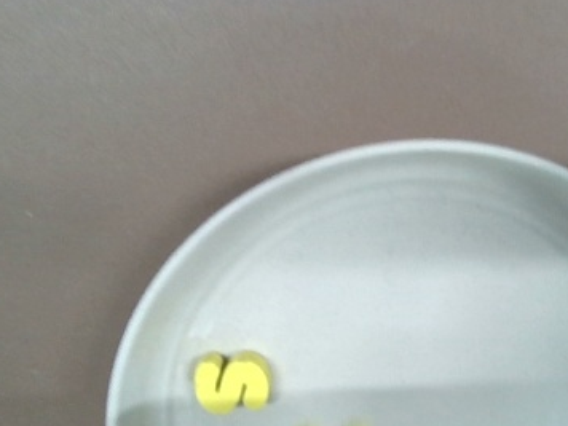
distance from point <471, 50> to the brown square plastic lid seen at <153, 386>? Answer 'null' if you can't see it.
null

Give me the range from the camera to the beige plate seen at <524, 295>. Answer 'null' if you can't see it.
Approx. 199 millimeters

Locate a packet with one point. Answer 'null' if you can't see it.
null

